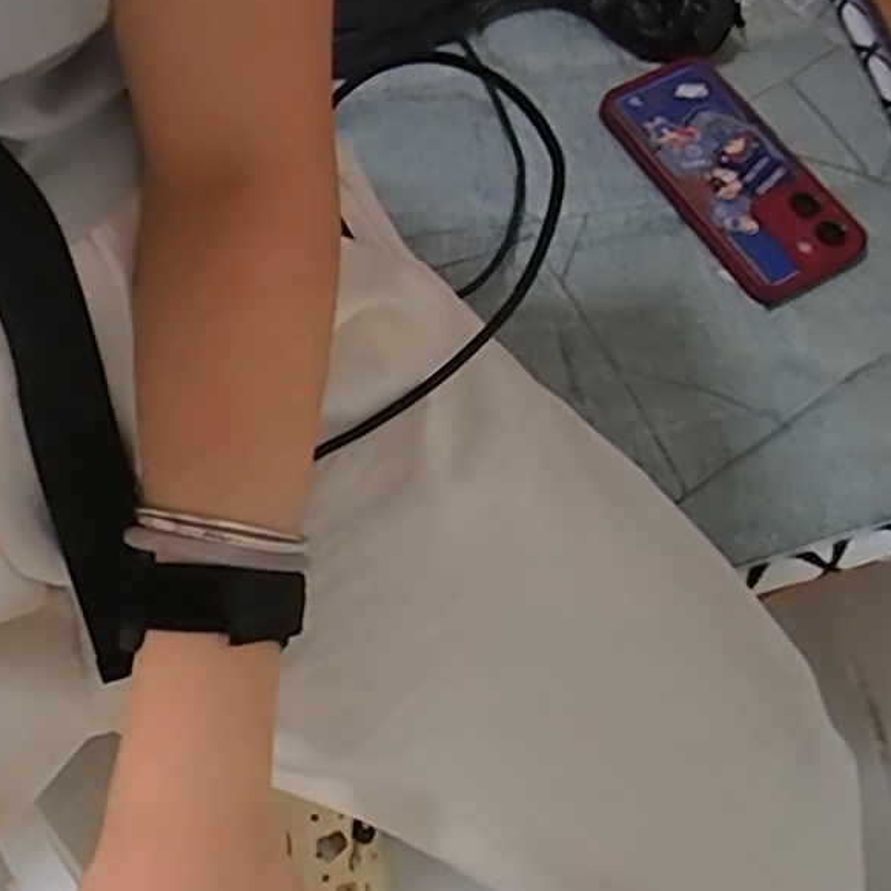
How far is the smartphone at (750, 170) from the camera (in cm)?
53.1
